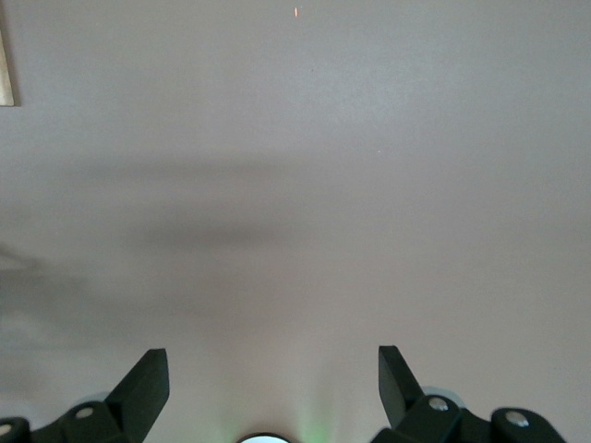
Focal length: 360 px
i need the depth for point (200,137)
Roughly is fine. 54 centimetres
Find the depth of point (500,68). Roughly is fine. 51 centimetres
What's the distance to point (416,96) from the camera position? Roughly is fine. 53 centimetres
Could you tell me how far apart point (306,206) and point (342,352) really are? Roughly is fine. 28 centimetres
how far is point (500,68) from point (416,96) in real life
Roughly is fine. 13 centimetres
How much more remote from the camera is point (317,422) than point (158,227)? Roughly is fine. 11 centimetres
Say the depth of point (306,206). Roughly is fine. 57 centimetres
